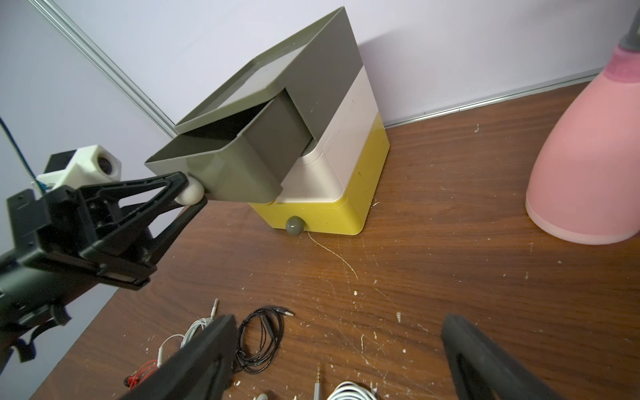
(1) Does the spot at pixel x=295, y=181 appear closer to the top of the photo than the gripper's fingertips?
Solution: yes
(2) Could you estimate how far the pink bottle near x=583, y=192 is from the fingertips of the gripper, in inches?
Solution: 8.9 in
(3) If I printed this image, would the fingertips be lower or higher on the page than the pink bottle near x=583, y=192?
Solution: lower
